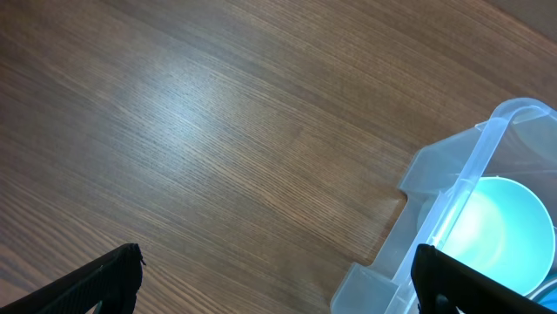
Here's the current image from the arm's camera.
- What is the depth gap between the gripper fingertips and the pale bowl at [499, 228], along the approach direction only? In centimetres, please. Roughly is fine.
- 18 cm.
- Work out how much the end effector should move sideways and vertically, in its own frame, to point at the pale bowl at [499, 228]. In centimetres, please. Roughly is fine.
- Right: 25 cm / down: 14 cm.
